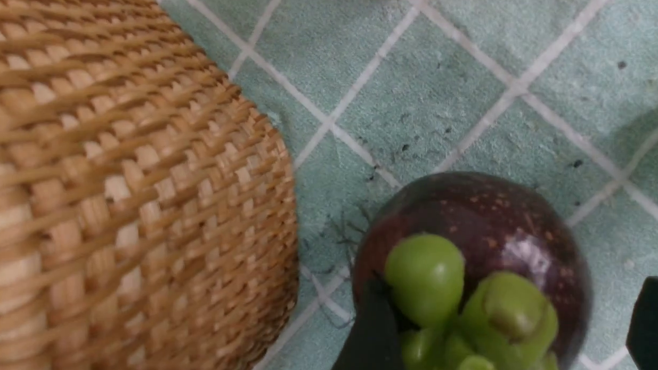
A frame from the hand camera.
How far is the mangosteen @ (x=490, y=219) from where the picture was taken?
4.5 in
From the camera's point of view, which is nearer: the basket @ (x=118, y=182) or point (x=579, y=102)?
The basket @ (x=118, y=182)
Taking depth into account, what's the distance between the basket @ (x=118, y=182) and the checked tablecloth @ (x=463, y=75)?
4.4 in
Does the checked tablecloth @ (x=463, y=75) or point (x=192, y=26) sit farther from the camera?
Point (x=192, y=26)
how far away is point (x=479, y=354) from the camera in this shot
3.9 in
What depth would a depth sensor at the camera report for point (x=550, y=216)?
4.7 in
